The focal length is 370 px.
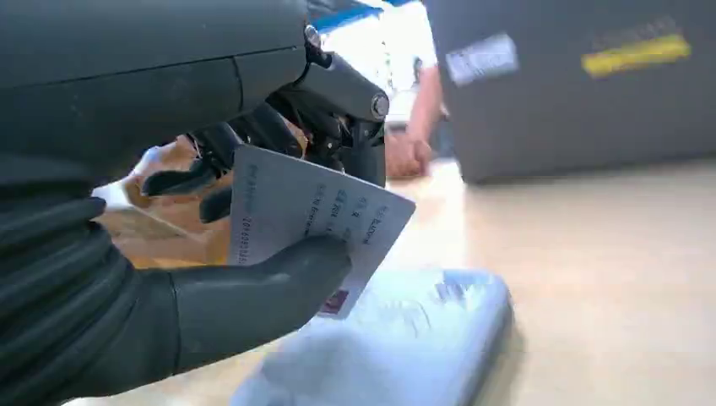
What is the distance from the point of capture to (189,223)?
0.28 metres

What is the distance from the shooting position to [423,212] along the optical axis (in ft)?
1.32

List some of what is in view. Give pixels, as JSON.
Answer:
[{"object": "card", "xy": [316, 219]}]

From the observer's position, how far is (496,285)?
7.04 inches

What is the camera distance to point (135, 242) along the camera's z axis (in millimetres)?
260

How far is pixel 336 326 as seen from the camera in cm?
17.4

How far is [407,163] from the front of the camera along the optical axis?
58.6cm

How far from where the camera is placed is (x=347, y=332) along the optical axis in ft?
0.55
